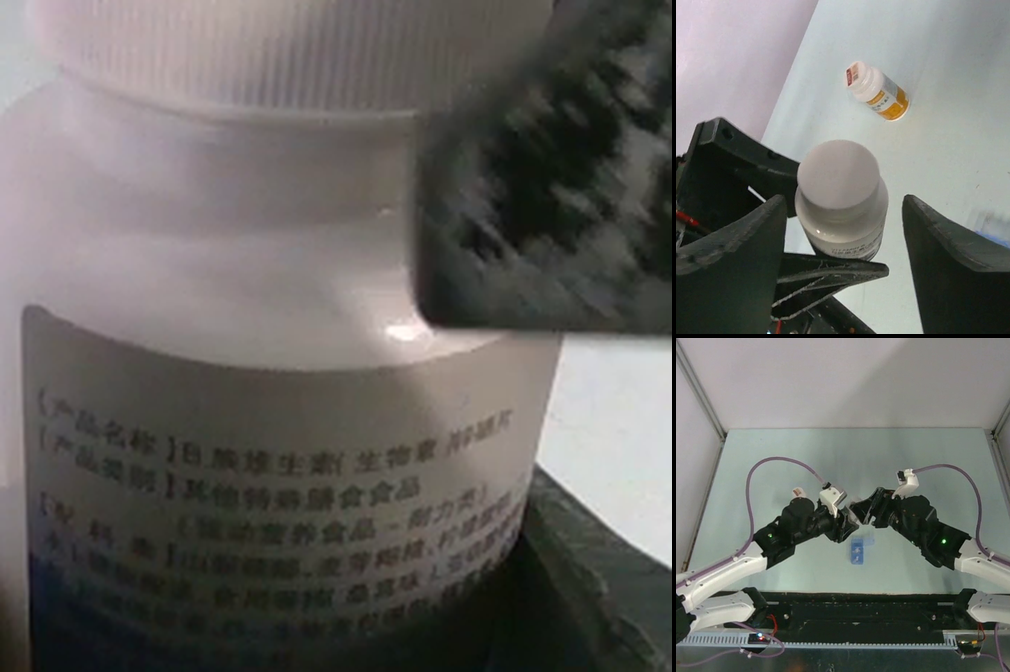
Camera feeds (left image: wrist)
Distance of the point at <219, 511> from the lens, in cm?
Close to 9.1 cm.
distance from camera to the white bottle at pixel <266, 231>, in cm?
Looks like 8.5 cm.
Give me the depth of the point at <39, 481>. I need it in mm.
Depth: 96 mm.
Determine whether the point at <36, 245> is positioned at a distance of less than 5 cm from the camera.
Nope.
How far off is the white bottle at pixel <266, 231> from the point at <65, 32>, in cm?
Just about 1.9 cm.
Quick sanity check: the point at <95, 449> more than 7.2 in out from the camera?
Nope.
